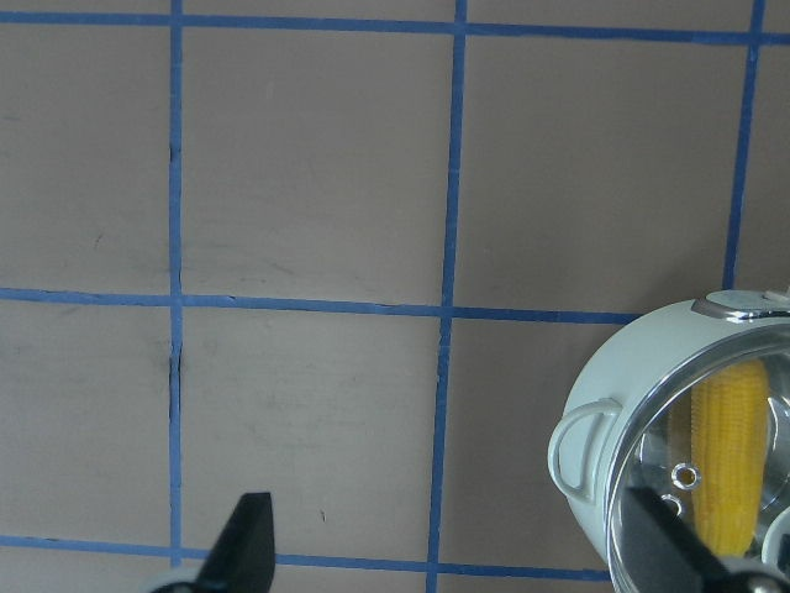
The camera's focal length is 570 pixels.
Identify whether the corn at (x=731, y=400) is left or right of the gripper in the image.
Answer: Right.
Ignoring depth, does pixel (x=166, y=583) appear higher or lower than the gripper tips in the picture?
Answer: Lower.
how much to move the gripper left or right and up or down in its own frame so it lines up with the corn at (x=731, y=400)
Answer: 22.4 centimeters to the right, 4.1 centimeters down.
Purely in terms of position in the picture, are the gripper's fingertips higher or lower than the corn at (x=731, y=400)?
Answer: Lower.
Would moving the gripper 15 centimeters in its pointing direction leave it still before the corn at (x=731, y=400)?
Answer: Yes.
